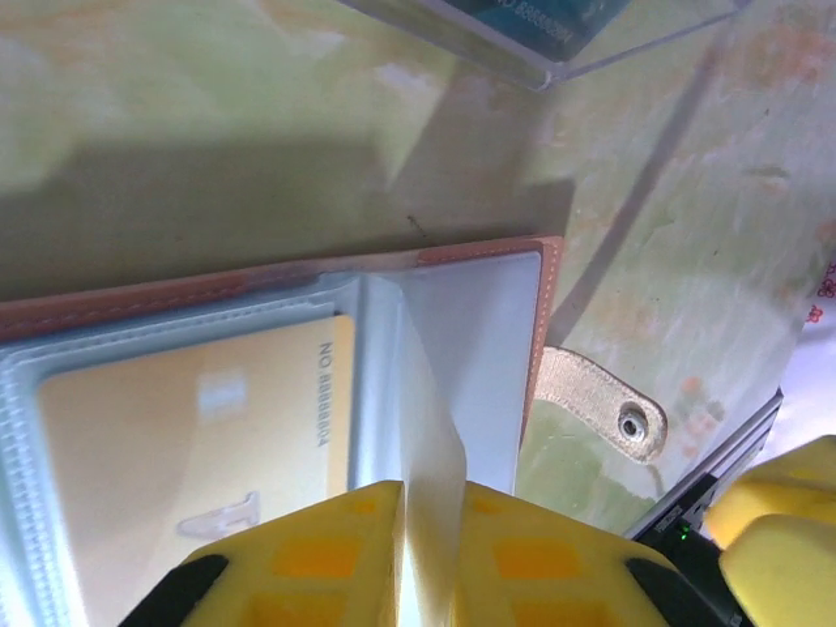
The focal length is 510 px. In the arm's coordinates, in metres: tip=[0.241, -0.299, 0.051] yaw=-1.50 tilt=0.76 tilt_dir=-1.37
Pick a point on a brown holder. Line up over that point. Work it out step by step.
Brown holder: pixel (260, 280)
Where the gripper would land: (345, 413)
Error right in the picture: about -0.012 m
Error up in the picture: about 0.032 m
Picture right, in the arm's axes = (cos(yaw), sin(yaw)) = (cos(-1.50), sin(-1.50)) = (0.071, -0.997)
Picture up, in the arm's axes = (-sin(yaw), cos(yaw)) = (0.997, 0.071)
Move = error right * picture right + error up * picture up = -0.012 * (0.071, -0.997) + 0.032 * (0.997, 0.071) = (0.031, 0.014) m
Target = tip + move = (0.241, -0.299) + (0.031, 0.014) = (0.272, -0.285) m
Length of the move = sqrt(0.031^2 + 0.014^2) = 0.034 m
Already lined up (within 0.02 m)? 0.034 >= 0.02, so no
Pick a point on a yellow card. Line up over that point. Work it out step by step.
Yellow card: pixel (197, 417)
Where the gripper would land: (345, 413)
Error right in the picture: about -0.029 m
Error up in the picture: about 0.012 m
Picture right, in the arm's axes = (cos(yaw), sin(yaw)) = (cos(-1.50), sin(-1.50)) = (0.071, -0.997)
Picture up, in the arm's axes = (-sin(yaw), cos(yaw)) = (0.997, 0.071)
Move = error right * picture right + error up * picture up = -0.029 * (0.071, -0.997) + 0.012 * (0.997, 0.071) = (0.010, 0.030) m
Target = tip + move = (0.241, -0.299) + (0.010, 0.030) = (0.251, -0.269) m
Length of the move = sqrt(0.010^2 + 0.030^2) = 0.032 m
Already lined up (within 0.02 m)? 0.032 >= 0.02, so no
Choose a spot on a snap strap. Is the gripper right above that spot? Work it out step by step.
Snap strap: pixel (604, 402)
Where the gripper would land: (345, 413)
Error right in the picture: about 0.088 m
Error up in the picture: about -0.028 m, after correcting for the viewing angle (in raw pixels, the point is above the landing spot)
Picture right, in the arm's axes = (cos(yaw), sin(yaw)) = (cos(-1.50), sin(-1.50)) = (0.071, -0.997)
Picture up, in the arm's axes = (-sin(yaw), cos(yaw)) = (0.997, 0.071)
Move = error right * picture right + error up * picture up = 0.088 * (0.071, -0.997) + (-0.028) * (0.997, 0.071) = (-0.022, -0.090) m
Target = tip + move = (0.241, -0.299) + (-0.022, -0.090) = (0.219, -0.389) m
Length of the move = sqrt((-0.022)^2 + (-0.090)^2) = 0.093 m
Lined up (within 0.02 m)? 0.093 >= 0.02, so no
